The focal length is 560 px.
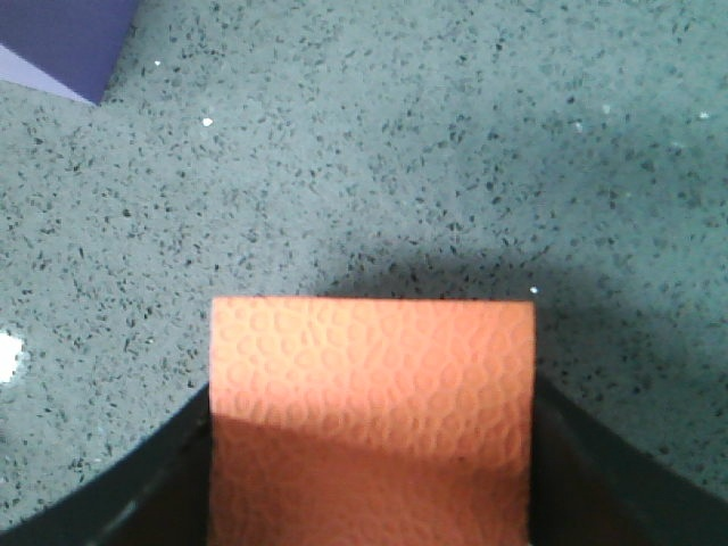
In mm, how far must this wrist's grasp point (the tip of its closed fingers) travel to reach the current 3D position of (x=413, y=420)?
13

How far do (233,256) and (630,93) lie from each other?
5.34 inches

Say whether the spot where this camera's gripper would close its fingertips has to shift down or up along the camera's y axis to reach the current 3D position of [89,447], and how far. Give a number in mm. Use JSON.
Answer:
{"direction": "down", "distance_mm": 30}

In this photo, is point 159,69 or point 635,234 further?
point 159,69

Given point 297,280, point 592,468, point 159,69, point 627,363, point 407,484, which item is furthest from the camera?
point 159,69

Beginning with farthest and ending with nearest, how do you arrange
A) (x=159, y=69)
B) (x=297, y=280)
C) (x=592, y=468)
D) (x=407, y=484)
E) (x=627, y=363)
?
(x=159, y=69), (x=297, y=280), (x=627, y=363), (x=407, y=484), (x=592, y=468)

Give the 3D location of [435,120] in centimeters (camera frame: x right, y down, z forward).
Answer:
(2.4, -4.6, 18.3)

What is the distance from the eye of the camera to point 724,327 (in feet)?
0.518

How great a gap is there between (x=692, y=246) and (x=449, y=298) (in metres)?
0.070

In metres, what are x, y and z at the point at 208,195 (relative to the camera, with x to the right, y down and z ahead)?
(-0.052, -0.022, 0.194)

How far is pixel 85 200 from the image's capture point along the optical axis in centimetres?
20.2

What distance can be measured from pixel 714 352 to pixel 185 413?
14.2 centimetres

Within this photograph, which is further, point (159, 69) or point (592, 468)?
point (159, 69)

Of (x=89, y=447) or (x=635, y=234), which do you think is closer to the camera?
(x=635, y=234)

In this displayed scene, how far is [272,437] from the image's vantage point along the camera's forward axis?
0.104 metres

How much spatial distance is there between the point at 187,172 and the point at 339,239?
6.0 cm

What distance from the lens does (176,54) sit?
204 millimetres

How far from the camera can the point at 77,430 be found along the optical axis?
0.189m

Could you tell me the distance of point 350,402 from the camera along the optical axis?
107 mm

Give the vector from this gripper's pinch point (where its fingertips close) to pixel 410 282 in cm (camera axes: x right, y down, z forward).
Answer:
(1.3, -2.5, 6.0)

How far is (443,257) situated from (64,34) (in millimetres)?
142

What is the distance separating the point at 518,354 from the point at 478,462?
2.1 centimetres

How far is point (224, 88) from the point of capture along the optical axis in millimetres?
199

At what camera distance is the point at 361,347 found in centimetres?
10.9

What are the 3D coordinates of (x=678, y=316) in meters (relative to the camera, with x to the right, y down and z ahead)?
(0.090, 0.016, 0.160)

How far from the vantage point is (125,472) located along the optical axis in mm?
79

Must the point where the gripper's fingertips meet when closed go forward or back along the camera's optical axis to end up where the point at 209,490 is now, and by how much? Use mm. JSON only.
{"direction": "back", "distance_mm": 22}
